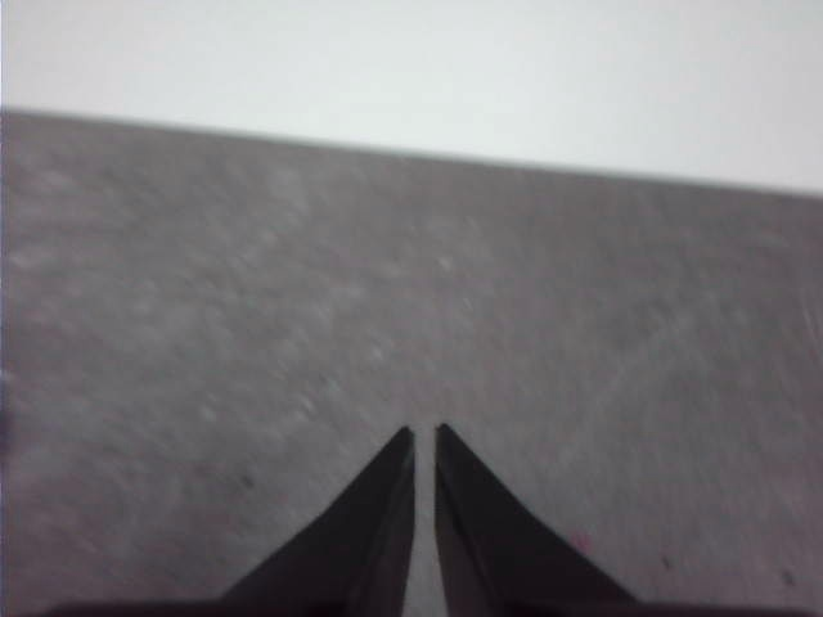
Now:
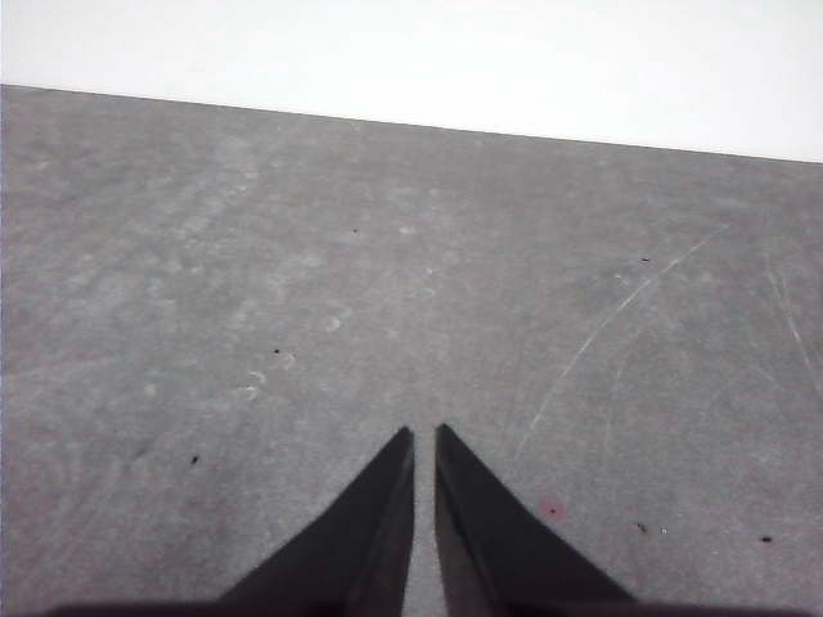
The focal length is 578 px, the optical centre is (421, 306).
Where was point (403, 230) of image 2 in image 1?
[443, 262]
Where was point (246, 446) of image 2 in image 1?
[294, 470]
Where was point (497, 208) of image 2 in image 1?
[533, 241]
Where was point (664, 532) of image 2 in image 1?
[687, 568]
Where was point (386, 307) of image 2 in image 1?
[425, 339]
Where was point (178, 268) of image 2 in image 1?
[234, 297]
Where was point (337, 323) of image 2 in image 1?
[379, 353]
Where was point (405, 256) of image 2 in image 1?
[444, 288]
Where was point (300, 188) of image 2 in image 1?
[345, 219]
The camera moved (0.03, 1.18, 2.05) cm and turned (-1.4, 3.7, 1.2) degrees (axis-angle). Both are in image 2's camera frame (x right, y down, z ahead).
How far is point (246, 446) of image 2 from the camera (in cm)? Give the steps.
Match in image 1: (294, 470)
Lens distortion: small
With the camera's turn undone = (294, 470) rotated by (1.4, -3.7, -1.2) degrees = (259, 460)
Shift in y = 460 - 446 = 14 px
Pixels from centre = 460 - 306 = 154 px
Depth = (focal length * move down - pixels from centre * move ahead) / shift = (578 * 1.18 - 154 * 2.05) / 14 = (682.04 - 315.7) / 14 = 366.34 / 14 = 26.2 cm
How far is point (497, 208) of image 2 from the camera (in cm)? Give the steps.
Match in image 1: (533, 241)
Lens distortion: small
With the camera's turn undone = (533, 241) rotated by (1.4, -3.7, -1.2) degrees = (493, 225)
Shift in y = 225 - 208 = 17 px
Pixels from centre = 225 - 306 = -81 px
Depth = (focal length * move down - pixels from centre * move ahead) / shift = (578 * 1.18 - (-81) * 2.05) / 17 = (682.04 - (-166.05)) / 17 = 848.09 / 17 = 49.9 cm
